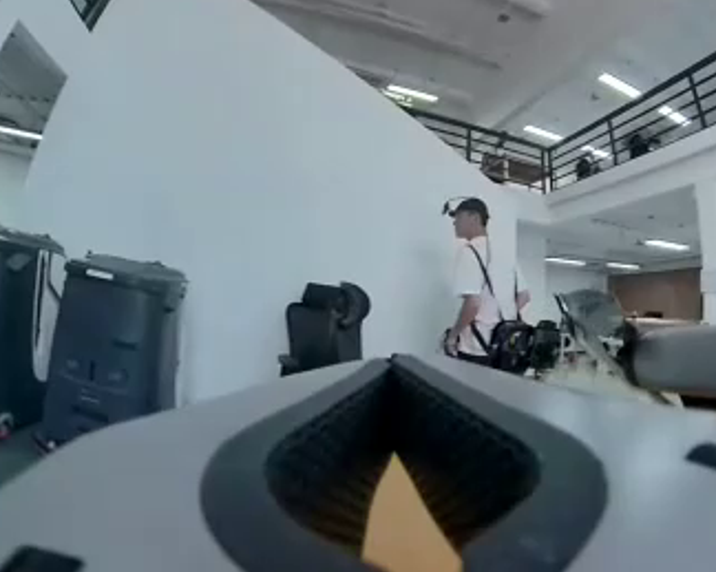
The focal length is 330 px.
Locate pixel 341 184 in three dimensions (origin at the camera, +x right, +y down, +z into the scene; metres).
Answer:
(-0.132, -0.749, 2.399)

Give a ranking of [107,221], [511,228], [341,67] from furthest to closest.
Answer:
[511,228], [341,67], [107,221]

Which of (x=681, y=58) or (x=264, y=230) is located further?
(x=681, y=58)

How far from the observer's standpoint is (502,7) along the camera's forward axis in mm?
4265

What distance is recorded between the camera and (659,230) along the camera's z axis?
187.88 inches

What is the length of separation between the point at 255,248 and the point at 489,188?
202.2 cm

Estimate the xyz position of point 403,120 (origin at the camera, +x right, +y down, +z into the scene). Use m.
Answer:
(0.369, -1.373, 2.515)

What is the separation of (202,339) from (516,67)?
284.67 inches

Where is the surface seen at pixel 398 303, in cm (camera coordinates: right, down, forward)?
(30.1, 13.6, 251.1)

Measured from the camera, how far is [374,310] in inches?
96.94

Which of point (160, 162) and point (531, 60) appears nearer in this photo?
point (160, 162)

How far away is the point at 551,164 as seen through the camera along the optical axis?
15.711 feet

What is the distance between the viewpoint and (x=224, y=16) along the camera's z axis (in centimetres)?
214.3

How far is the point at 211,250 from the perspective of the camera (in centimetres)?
219.2

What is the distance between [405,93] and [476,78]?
1.76 m

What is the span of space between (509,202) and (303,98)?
6.661ft

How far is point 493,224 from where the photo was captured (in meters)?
2.73

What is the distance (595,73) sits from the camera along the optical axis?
4.79 metres

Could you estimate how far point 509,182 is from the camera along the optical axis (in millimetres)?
4951

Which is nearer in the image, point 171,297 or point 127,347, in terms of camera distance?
point 127,347

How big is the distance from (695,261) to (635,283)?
5.690 ft

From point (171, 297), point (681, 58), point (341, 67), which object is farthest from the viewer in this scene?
point (681, 58)

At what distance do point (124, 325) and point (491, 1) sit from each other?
6.80m
